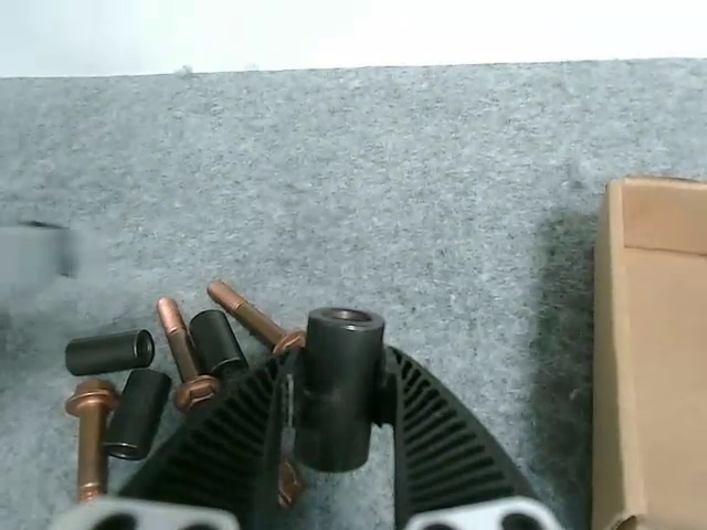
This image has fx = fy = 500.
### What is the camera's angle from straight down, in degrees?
43 deg

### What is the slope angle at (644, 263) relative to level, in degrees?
2 deg

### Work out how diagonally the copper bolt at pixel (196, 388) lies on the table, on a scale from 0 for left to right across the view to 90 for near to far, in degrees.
57 deg

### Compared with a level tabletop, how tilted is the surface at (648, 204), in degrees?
86 deg

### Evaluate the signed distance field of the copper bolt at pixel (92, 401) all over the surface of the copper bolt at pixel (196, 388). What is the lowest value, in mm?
24 mm

